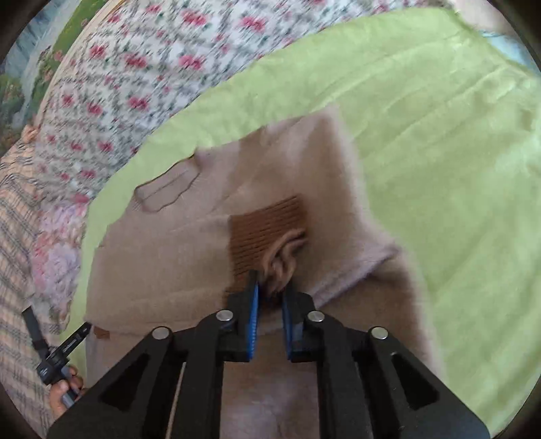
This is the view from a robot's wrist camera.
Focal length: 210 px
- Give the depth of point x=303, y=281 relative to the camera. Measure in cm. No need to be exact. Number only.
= 11
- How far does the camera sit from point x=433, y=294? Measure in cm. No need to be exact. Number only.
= 8
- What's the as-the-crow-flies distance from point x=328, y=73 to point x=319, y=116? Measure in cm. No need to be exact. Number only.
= 12
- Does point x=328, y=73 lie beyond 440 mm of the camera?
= no
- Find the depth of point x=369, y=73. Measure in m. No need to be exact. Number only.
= 0.19
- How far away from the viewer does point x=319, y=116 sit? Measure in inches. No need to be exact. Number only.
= 7
